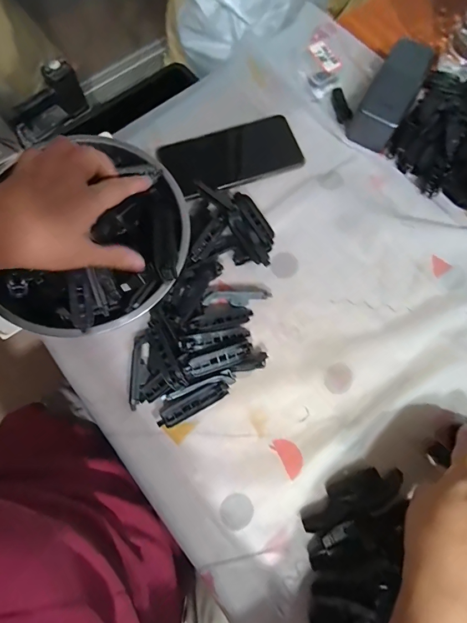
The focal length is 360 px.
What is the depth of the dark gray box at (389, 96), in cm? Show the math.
Edge pixels: (421, 43), (361, 146)
Actual size ≈ 14.6 cm
Size in pixels = √((421 − 361)² + (146 − 43)²) = 119 px
Distance = focal length × actual size / size in pixels = 360 × 14.6 / 119 = 44.2 cm
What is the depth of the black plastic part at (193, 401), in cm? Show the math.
Edge pixels: (157, 422), (229, 386)
Actual size ≈ 8.1 cm
Size in pixels = √((229 − 157)² + (422 − 386)²) = 80 px
Distance = focal length × actual size / size in pixels = 360 × 8.1 / 80 = 36.5 cm
